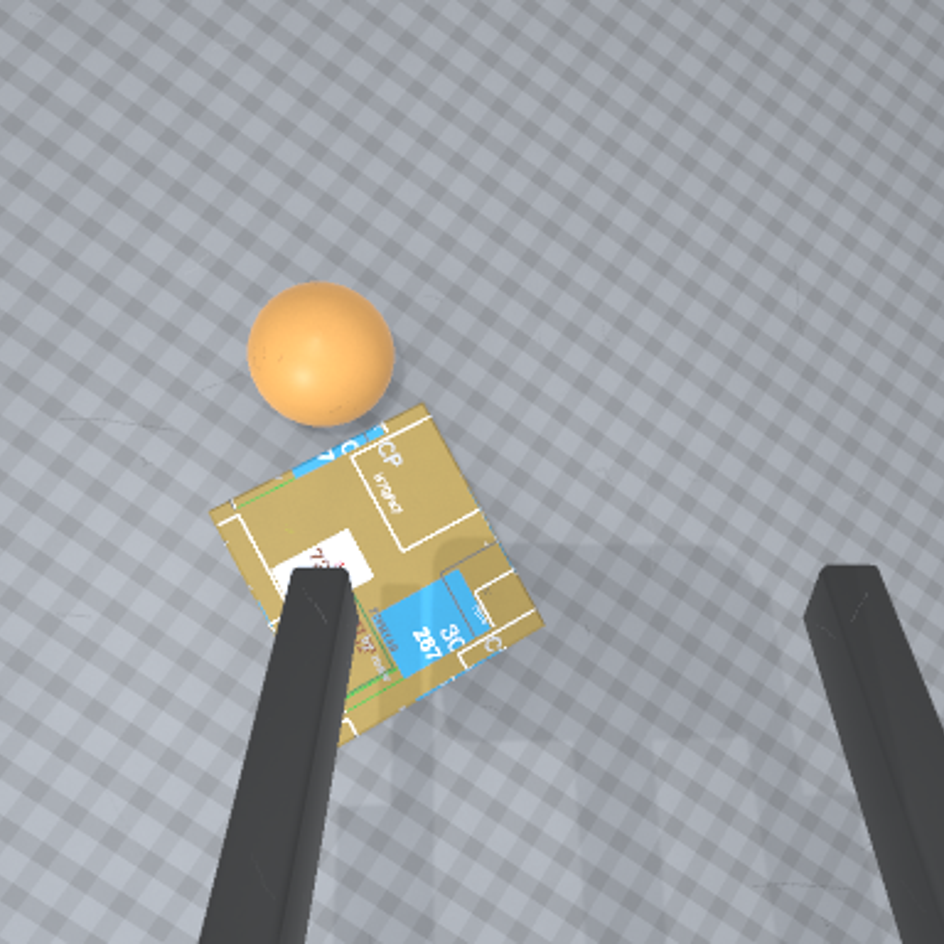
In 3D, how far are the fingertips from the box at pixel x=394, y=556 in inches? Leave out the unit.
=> 3.8
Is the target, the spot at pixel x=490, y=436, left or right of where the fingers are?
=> left
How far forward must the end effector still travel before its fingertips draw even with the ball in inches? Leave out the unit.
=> 3.5
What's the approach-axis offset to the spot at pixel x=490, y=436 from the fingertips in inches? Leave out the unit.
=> 4.3
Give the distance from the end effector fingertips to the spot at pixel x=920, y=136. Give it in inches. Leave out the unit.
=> 9.9
